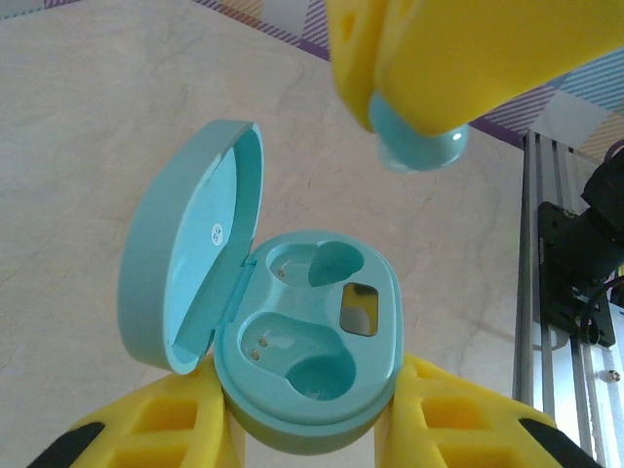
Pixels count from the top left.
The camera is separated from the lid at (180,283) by 79 millimeters.
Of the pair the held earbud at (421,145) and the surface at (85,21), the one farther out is the surface at (85,21).
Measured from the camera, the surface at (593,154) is 640 millimeters away.
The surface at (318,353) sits 80 millimeters from the camera.
